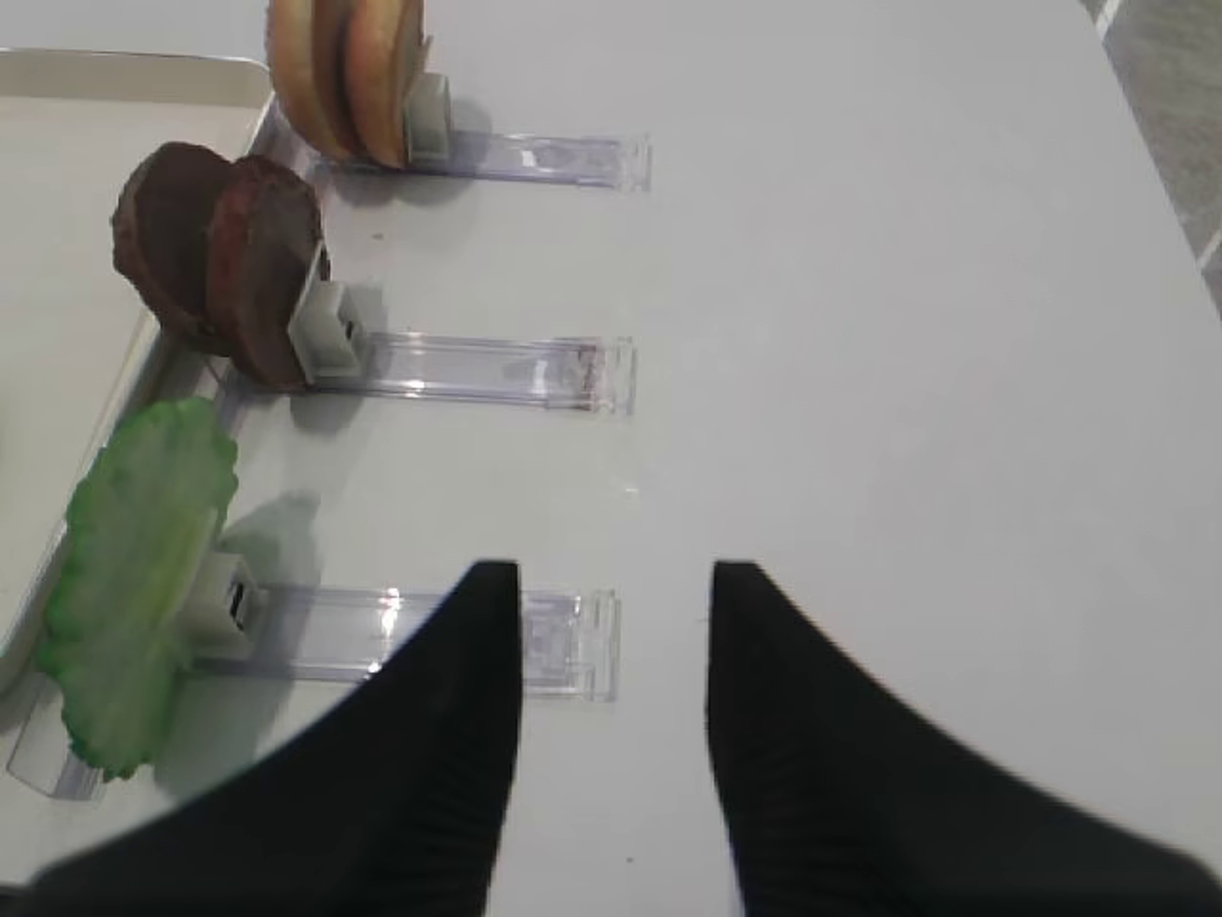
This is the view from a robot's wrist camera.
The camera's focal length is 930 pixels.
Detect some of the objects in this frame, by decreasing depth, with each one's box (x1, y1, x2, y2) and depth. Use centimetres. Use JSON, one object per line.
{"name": "clear plastic rail", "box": [409, 130, 651, 193], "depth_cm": 49.7}
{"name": "white tray", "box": [0, 50, 271, 690], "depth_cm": 41.5}
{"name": "clear plastic rail", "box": [309, 332, 638, 415], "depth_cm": 41.1}
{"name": "brown toy meat patty", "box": [111, 143, 235, 355], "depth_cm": 35.6}
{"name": "brown toy meat patty", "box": [206, 157, 323, 392], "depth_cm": 34.7}

